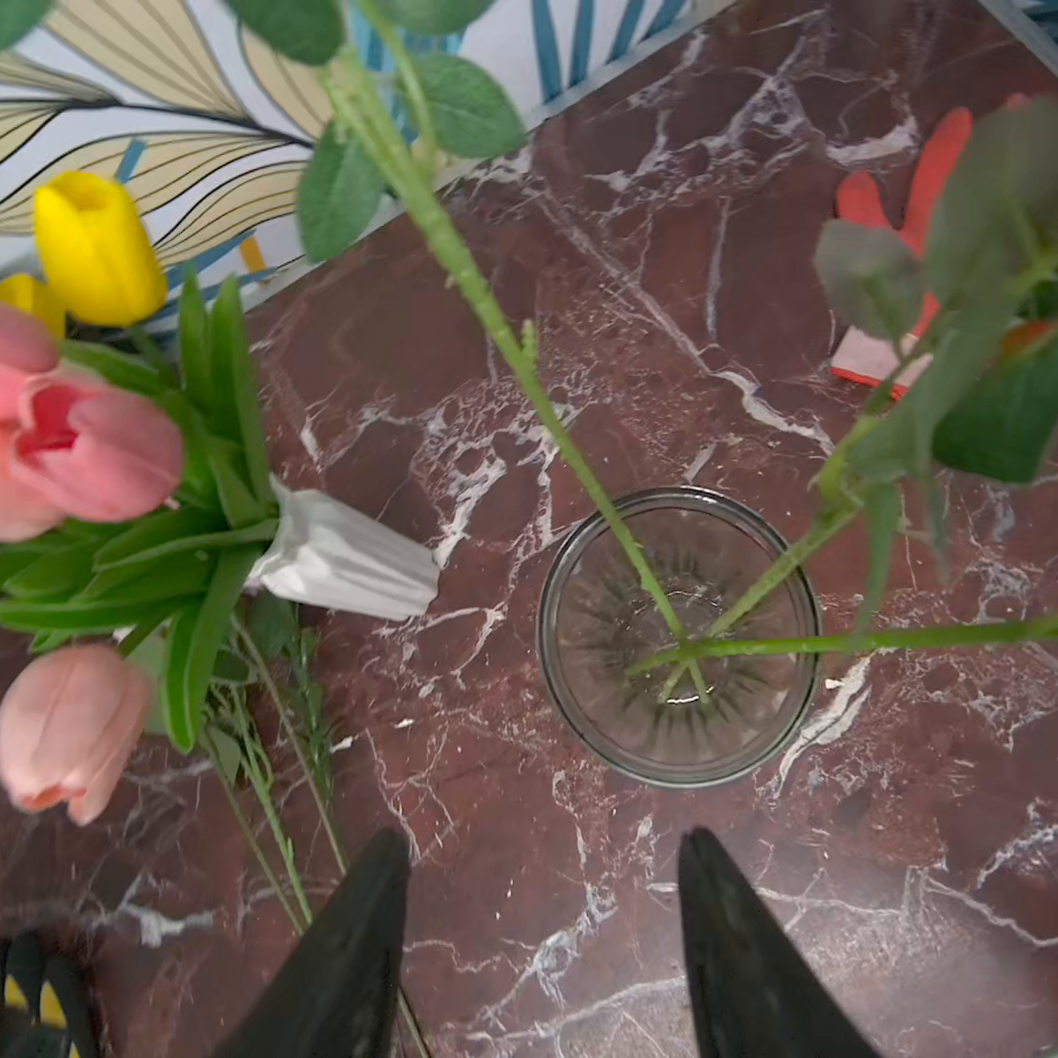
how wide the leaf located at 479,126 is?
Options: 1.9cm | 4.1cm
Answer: 1.9cm
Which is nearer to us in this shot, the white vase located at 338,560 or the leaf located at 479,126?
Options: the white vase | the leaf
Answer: the leaf
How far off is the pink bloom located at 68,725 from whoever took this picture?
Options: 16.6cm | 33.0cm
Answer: 16.6cm
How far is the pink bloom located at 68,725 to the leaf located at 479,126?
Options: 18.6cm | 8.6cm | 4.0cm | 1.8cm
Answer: 18.6cm
